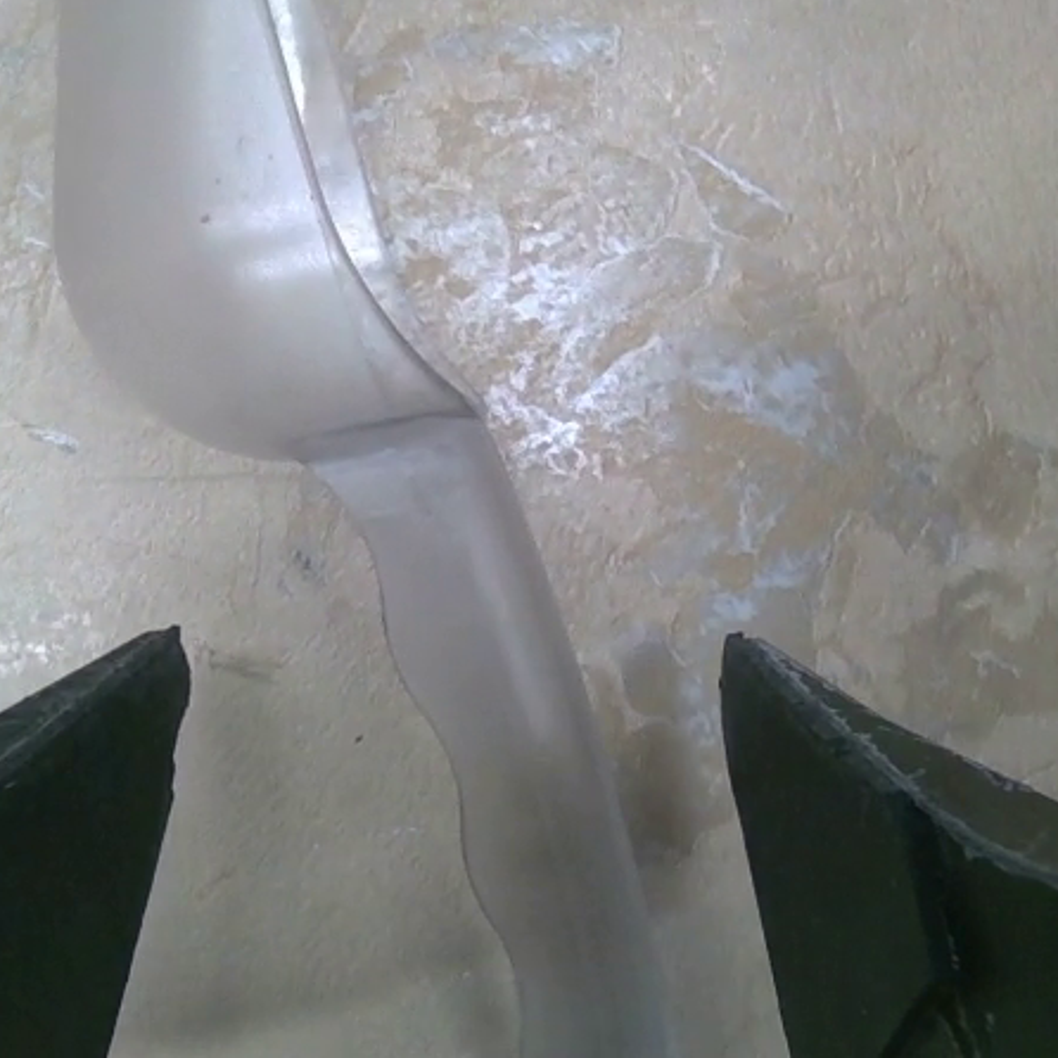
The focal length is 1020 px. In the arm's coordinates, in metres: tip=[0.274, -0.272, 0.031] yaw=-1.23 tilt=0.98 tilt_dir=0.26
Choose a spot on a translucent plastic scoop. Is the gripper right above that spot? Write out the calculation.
Translucent plastic scoop: at (221, 252)
Going straight down, the gripper lands at: (442, 661)
Error right in the image ~ -0.037 m
Error up in the image ~ 0.066 m
Image right, in the arm's axes = (cos(yaw), sin(yaw)) = (cos(-1.23), sin(-1.23)) = (0.334, -0.942)
Image up, in the arm's axes = (-sin(yaw), cos(yaw)) = (0.942, 0.334)
Move = error right * image right + error up * image up = -0.037 * (0.334, -0.942) + 0.066 * (0.942, 0.334) = (0.050, 0.057) m
Goal = tip + move = (0.274, -0.272) + (0.050, 0.057) = (0.324, -0.215) m
Distance to move = sqrt(0.050**2 + 0.057**2) = 0.076 m
Lined up (within 0.02 m)? 0.076 >= 0.02, so no
